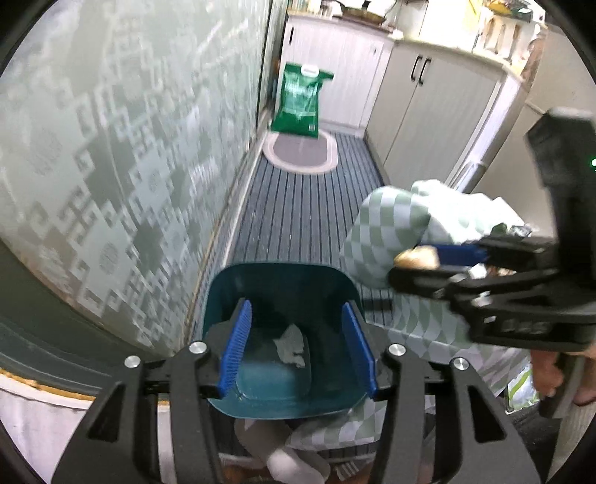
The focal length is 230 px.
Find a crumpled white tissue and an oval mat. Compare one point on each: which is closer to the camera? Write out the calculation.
Crumpled white tissue: pixel (291, 344), depth ≈ 52.3 cm
Oval mat: pixel (300, 153), depth ≈ 106.6 cm
Depths: 52.3 < 106.6
Closer to the camera: crumpled white tissue
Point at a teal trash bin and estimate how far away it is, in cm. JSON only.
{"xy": [279, 283], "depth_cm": 38.4}
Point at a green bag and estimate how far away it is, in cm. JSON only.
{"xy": [300, 99], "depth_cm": 104.9}
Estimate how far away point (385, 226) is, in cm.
29.0
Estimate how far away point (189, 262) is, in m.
0.39
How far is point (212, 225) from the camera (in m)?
0.51
